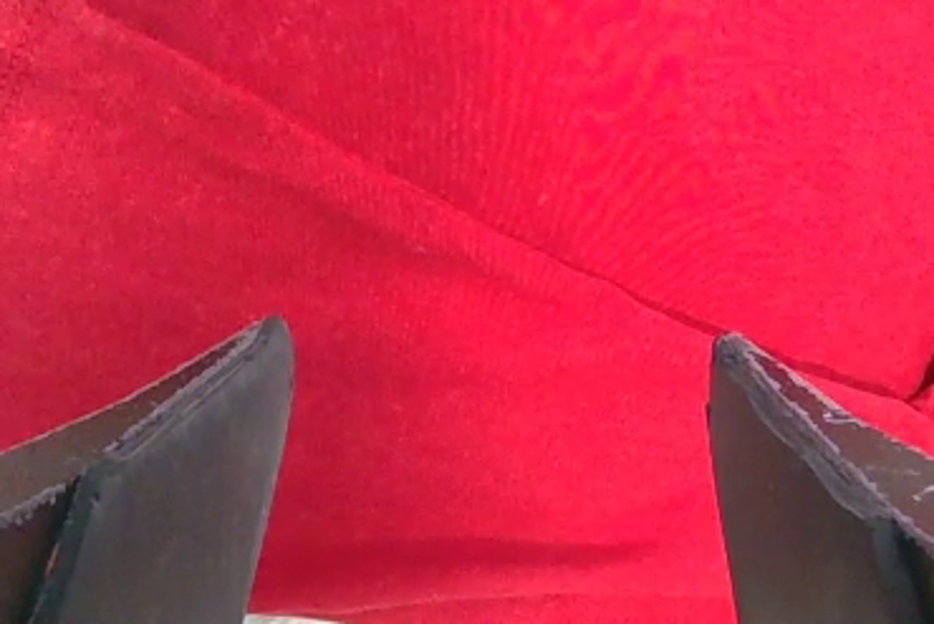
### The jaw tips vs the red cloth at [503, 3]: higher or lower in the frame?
lower

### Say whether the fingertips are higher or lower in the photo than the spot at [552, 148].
lower

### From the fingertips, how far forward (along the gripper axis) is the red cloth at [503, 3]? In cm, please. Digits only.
16.5

